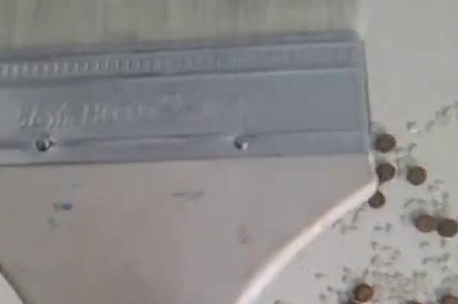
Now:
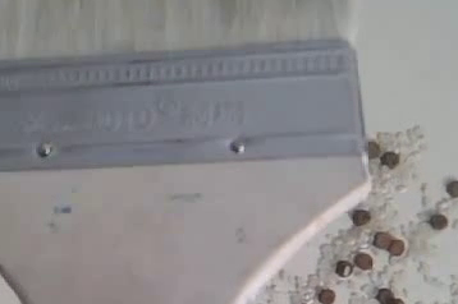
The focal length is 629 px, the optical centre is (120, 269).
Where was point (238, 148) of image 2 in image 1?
moved
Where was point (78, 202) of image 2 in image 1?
moved
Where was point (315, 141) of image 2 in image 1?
moved
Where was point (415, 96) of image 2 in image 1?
out of view
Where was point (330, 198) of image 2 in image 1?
moved
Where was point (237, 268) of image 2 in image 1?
moved
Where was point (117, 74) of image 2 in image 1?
moved
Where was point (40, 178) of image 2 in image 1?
moved
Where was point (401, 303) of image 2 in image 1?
out of view
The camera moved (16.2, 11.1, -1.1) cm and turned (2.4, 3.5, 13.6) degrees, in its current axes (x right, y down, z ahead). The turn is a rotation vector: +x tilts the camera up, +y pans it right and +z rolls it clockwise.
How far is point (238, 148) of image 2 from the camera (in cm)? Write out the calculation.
In image 1: it moved, so can't triangulate
Depth ≈ 10.1 cm
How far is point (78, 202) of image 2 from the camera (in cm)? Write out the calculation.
In image 1: it moved, so can't triangulate
Depth ≈ 10.1 cm
